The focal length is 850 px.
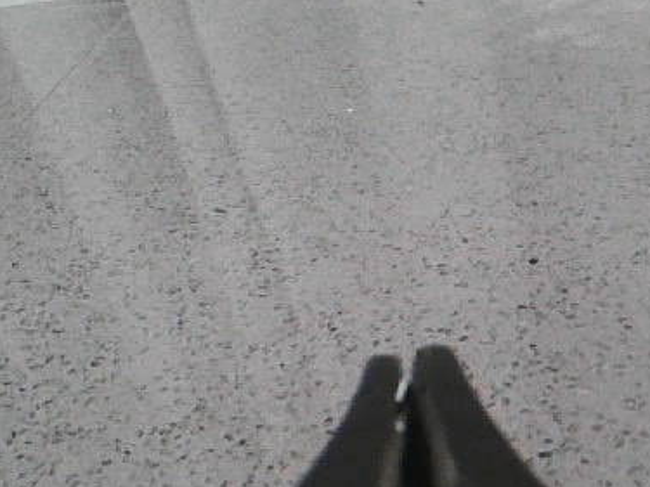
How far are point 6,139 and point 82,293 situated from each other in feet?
0.55

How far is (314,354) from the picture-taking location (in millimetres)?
251

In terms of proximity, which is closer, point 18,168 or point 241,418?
point 241,418

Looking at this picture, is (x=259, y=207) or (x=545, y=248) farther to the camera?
(x=259, y=207)

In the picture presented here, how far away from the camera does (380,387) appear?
10.2 cm

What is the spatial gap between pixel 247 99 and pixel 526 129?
5.84 inches

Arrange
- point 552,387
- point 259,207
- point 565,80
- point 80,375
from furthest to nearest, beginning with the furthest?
point 565,80
point 259,207
point 80,375
point 552,387

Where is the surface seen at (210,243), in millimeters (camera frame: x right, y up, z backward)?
(-41, 0, -315)

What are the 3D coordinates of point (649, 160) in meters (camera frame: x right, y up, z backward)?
(0.123, 0.031, -0.314)

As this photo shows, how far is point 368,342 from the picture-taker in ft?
0.82

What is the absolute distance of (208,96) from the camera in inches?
17.49

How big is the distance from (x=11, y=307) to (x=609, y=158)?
221mm

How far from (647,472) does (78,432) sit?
146 mm

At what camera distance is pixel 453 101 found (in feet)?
1.28

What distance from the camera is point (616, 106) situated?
14.12 inches

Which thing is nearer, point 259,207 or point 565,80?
point 259,207

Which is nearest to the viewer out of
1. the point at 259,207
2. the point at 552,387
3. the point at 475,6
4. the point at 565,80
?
the point at 552,387

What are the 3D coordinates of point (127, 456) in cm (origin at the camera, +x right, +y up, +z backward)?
(-5.0, -5.4, -22.9)

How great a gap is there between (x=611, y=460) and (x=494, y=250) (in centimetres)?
9.5

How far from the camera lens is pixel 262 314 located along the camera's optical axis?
27.2 cm

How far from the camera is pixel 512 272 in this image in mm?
268

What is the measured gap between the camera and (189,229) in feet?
1.07

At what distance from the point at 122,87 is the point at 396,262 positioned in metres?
0.25
